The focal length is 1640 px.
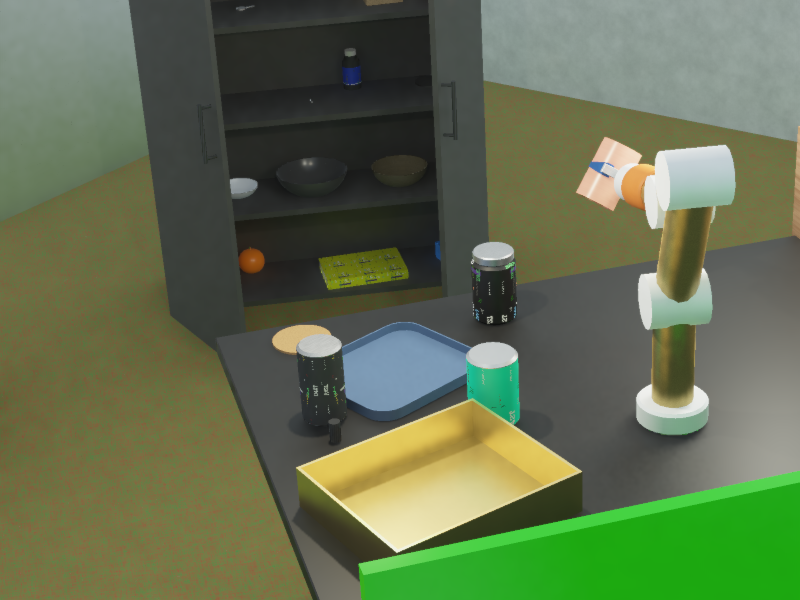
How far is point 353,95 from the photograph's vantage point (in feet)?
14.549

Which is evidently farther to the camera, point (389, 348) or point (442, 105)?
point (442, 105)

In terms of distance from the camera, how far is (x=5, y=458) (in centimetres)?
388.7

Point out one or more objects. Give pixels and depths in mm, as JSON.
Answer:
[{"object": "jar", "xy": [494, 283], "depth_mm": 2613}, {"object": "cap", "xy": [335, 430], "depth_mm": 2349}]

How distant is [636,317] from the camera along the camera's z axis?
8.698 ft

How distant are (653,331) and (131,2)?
7.238 ft

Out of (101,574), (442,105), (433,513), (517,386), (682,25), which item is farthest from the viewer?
(682,25)

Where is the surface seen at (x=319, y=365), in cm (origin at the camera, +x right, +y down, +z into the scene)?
(-11.5, 9.4, 235.0)

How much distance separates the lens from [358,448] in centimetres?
223.4

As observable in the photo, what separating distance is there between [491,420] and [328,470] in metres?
0.244

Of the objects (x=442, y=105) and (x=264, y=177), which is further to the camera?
(x=264, y=177)

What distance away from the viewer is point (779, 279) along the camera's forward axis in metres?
2.744

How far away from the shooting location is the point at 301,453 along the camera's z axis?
2.338 meters

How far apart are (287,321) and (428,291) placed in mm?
408

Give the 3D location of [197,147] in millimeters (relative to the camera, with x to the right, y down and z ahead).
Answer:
(-494, -372, 4012)

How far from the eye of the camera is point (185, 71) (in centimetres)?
394.0

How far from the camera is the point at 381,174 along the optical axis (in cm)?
447.1

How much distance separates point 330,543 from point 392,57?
257.5cm
